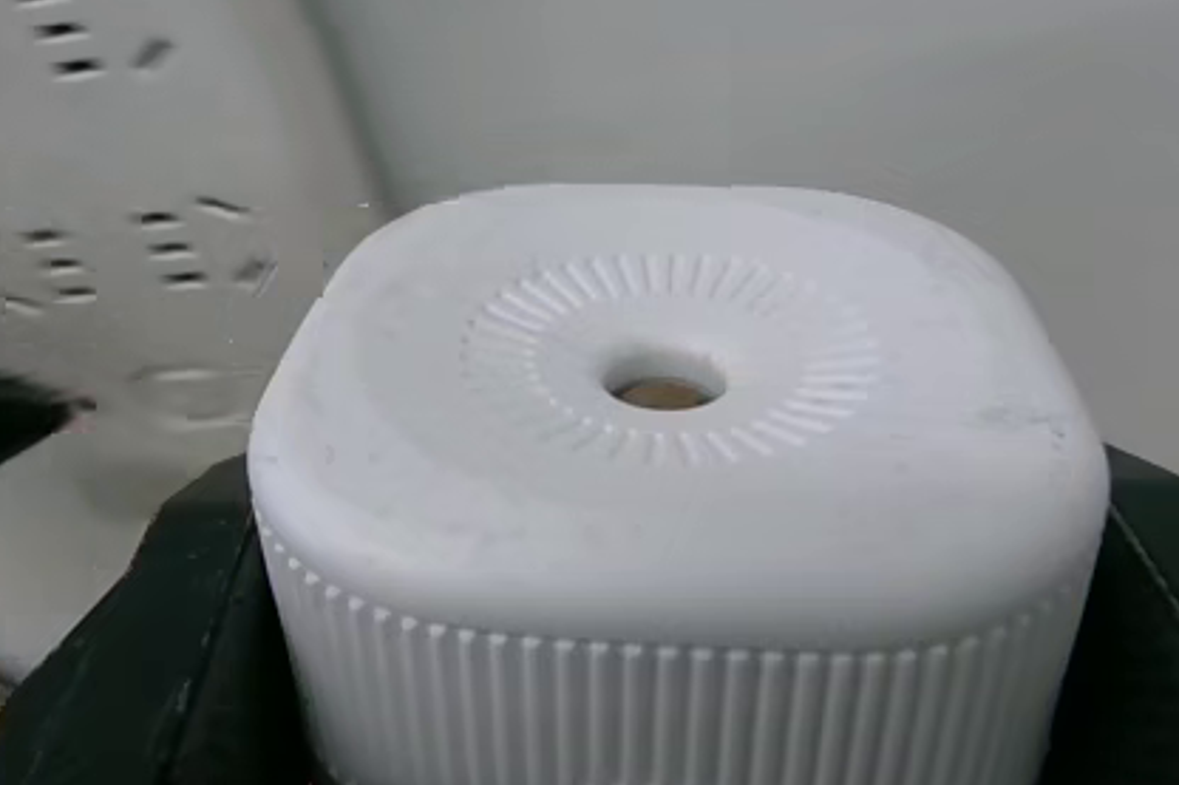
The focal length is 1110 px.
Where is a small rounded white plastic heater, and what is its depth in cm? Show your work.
Position in the image: (678, 500)
Endpoints: (279, 605), (1081, 605)
Apparent size = 1081 - 279 = 802 px
True size ≈ 5.0 cm
Distance = focal length * true size / apparent size = 1110 * 5.0 / 802 = 6.9 cm
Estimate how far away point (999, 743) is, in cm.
6.8
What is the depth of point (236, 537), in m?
0.076
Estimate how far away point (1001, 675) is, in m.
0.065
